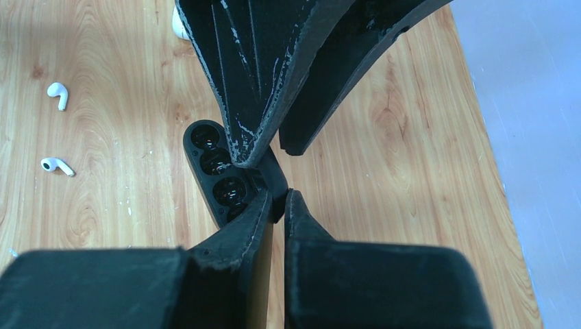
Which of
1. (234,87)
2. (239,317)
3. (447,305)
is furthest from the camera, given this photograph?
(234,87)

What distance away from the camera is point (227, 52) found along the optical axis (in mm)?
115

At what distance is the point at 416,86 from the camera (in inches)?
16.94

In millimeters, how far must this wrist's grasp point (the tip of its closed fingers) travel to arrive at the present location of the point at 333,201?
230

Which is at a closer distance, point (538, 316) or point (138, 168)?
point (138, 168)

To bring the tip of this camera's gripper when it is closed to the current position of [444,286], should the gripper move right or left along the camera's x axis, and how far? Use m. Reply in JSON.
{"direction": "right", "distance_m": 0.023}

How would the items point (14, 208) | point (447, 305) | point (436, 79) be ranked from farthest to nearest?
point (436, 79), point (14, 208), point (447, 305)

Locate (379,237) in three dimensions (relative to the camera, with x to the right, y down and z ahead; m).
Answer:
(0.115, 0.094, 0.368)

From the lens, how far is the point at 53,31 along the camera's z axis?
357 millimetres

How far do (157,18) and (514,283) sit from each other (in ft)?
1.925

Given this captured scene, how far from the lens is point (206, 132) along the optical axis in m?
0.153

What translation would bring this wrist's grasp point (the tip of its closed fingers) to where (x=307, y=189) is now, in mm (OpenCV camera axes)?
(31, 15, 217)

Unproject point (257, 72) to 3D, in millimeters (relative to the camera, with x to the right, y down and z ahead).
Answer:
(-11, -33, 109)

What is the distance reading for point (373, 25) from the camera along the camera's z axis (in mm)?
119

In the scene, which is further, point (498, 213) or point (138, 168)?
point (498, 213)

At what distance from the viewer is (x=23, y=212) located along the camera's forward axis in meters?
0.307

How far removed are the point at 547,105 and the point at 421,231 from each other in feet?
0.698

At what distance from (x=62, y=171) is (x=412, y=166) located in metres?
0.427

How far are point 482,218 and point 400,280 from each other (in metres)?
0.453

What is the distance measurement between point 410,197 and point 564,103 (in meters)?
0.199

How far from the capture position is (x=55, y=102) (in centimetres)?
33.8

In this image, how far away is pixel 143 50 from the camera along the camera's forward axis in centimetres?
37.1

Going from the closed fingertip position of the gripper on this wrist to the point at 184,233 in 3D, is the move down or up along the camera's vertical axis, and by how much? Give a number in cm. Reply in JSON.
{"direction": "down", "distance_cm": 6.1}

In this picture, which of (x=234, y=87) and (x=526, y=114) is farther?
(x=526, y=114)

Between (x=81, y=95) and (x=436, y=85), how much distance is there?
0.477 meters

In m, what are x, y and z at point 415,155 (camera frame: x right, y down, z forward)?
(0.176, -0.010, 0.404)

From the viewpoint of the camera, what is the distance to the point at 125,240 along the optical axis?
31.8cm
